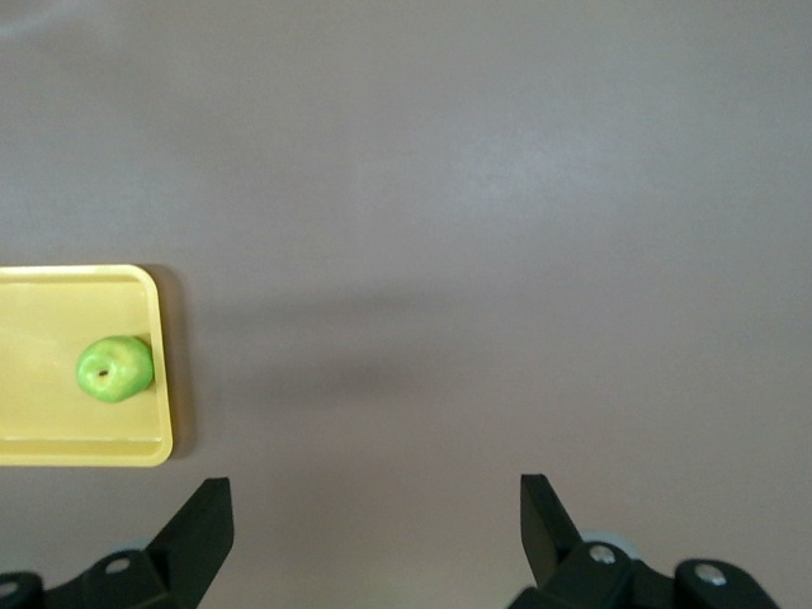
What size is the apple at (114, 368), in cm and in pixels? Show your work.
True size ≈ 7.8 cm
Edges: (114, 336), (114, 401)
Size in pixels = 401 - 336 = 65 px
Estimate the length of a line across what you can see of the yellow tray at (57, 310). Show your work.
True size ≈ 26.7 cm
Edges: (86, 265), (86, 464)
Size in pixels = 464 - 265 = 199 px
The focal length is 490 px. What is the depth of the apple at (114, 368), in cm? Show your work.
Depth = focal length * true size / size in pixels = 490 * 7.8 / 65 = 58.8 cm
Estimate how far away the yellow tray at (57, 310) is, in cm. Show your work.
Depth = focal length * true size / size in pixels = 490 * 26.7 / 199 = 65.7 cm
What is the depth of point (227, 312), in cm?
62.2
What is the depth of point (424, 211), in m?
0.58
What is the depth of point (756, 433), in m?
0.60
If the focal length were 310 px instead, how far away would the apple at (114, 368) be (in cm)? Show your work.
Depth = focal length * true size / size in pixels = 310 * 7.8 / 65 = 37.2 cm
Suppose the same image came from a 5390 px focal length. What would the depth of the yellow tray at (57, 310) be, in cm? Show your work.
Depth = focal length * true size / size in pixels = 5390 * 26.7 / 199 = 723.2 cm
